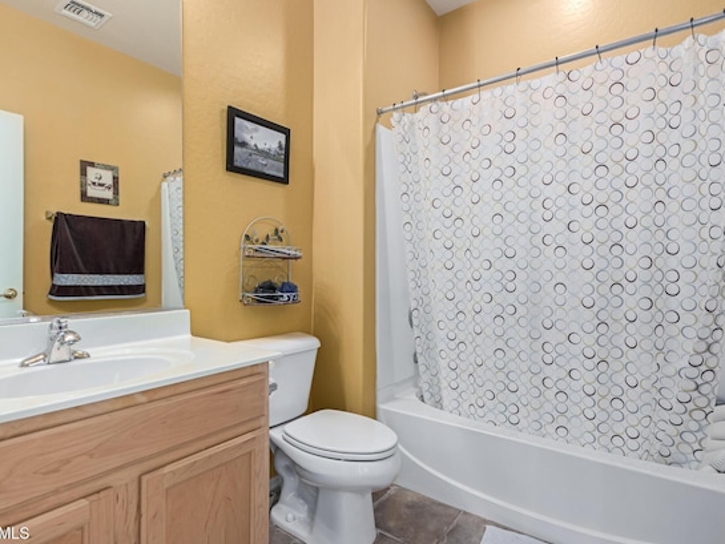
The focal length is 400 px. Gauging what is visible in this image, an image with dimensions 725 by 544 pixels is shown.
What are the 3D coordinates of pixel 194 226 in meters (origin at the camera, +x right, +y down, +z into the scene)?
(-0.68, -0.18, 1.60)

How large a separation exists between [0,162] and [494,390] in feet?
6.39

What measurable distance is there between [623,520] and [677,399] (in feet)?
1.55

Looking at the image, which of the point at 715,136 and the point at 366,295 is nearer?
the point at 715,136

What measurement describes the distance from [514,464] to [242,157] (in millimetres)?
1740

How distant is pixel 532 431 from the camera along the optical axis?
1.69 metres

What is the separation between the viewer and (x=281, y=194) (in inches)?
77.6

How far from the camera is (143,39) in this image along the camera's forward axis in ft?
4.75

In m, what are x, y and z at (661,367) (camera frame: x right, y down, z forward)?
(1.07, 0.34, 1.42)

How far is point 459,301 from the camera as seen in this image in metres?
1.85

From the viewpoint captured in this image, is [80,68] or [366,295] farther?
[366,295]

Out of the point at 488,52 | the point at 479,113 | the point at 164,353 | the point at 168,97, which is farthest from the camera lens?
the point at 488,52

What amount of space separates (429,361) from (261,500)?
109 cm

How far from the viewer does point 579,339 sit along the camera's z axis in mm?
1568

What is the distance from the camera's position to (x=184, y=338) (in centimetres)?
149

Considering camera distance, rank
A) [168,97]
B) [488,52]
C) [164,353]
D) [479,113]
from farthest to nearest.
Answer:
[488,52] > [479,113] > [168,97] > [164,353]

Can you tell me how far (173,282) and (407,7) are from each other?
6.59 ft

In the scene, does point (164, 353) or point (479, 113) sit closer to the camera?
point (164, 353)

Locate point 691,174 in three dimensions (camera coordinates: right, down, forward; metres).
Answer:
(1.12, -0.33, 1.36)

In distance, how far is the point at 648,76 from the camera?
1.42m

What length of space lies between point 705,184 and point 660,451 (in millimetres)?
956

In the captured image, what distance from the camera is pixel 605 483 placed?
145 centimetres

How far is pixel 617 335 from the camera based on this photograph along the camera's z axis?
4.92ft
